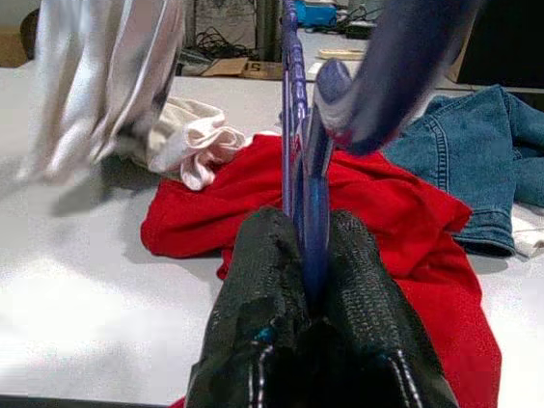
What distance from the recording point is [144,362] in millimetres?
243

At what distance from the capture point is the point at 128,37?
0.287 meters

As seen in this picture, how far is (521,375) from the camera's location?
0.245 metres

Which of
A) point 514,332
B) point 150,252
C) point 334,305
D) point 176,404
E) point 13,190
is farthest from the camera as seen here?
point 13,190

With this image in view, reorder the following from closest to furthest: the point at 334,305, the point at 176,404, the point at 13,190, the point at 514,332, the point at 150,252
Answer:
the point at 334,305
the point at 176,404
the point at 514,332
the point at 150,252
the point at 13,190

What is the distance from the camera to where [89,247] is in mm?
330

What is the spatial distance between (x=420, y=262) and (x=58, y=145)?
0.291m

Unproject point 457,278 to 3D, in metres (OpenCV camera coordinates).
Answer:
(0.139, 0.056, 0.295)

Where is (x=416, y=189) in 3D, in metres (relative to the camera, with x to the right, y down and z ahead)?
(0.110, -0.011, 0.302)

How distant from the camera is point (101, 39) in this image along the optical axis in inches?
11.00

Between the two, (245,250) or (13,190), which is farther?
(13,190)

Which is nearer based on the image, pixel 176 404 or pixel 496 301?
pixel 176 404

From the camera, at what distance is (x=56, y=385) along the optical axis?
0.229 meters

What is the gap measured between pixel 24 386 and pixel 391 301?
0.249 m

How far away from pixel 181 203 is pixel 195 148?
5.0 centimetres

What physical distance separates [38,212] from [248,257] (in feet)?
1.210

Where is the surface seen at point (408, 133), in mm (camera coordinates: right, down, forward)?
(156, -80, 449)

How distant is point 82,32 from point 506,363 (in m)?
0.361

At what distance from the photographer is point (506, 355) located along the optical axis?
25.7 cm

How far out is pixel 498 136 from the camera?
39.9cm

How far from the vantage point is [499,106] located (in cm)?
41.7

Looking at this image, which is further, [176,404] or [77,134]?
[77,134]

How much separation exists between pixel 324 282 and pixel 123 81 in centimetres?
29.3
